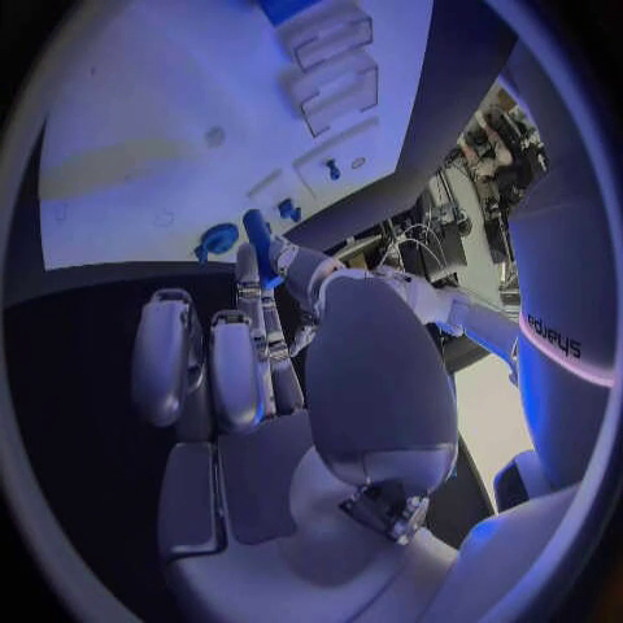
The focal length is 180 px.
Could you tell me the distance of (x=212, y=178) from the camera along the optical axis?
0.141 m

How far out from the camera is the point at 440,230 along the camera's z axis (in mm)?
1251

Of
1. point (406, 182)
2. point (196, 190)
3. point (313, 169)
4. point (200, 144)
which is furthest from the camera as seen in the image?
point (406, 182)

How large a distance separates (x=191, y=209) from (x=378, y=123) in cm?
23.4

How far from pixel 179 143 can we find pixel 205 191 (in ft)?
0.211

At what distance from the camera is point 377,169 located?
25.1 centimetres

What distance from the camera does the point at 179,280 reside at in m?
0.303

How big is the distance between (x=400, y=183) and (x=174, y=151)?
43.7 cm

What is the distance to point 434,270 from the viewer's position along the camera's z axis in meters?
1.295

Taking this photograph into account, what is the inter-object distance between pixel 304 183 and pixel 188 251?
0.198 m

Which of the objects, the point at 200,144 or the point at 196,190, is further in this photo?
the point at 196,190

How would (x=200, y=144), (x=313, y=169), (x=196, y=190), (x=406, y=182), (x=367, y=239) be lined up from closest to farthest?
(x=200, y=144)
(x=196, y=190)
(x=313, y=169)
(x=406, y=182)
(x=367, y=239)

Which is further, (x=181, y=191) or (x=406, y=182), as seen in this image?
(x=406, y=182)

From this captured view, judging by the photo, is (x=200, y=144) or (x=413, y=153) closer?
(x=200, y=144)

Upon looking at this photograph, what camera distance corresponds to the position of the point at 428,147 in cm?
21.8

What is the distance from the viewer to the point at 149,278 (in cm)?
23.6

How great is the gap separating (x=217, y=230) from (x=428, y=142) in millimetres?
367

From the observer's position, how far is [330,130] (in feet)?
0.482

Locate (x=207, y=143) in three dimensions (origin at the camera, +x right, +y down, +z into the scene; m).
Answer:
(-0.081, -0.109, 0.103)

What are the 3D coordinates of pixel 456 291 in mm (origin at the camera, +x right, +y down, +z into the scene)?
(455, -50, 418)

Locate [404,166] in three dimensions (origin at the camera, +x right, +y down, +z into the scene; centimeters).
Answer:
(19.1, -22.8, 26.8)

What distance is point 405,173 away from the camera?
0.977 feet

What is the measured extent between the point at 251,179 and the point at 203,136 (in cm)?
8.0
